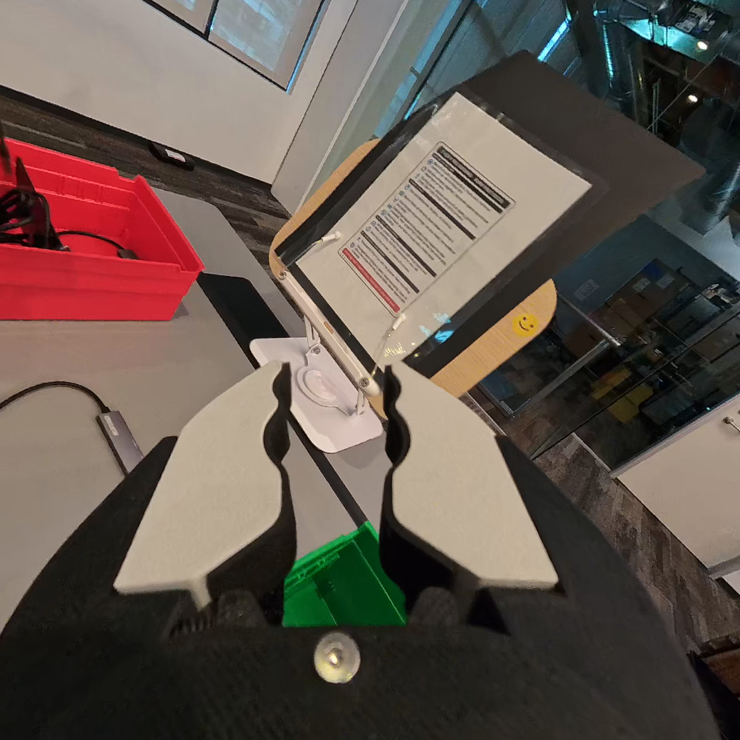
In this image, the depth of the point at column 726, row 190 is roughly 516 cm.
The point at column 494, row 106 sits 51 cm from the camera.
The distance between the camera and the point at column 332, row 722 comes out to 4 cm.
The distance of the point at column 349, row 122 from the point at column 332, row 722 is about 394 cm.
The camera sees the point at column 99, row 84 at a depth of 230 cm.
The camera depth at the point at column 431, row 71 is 396 cm.
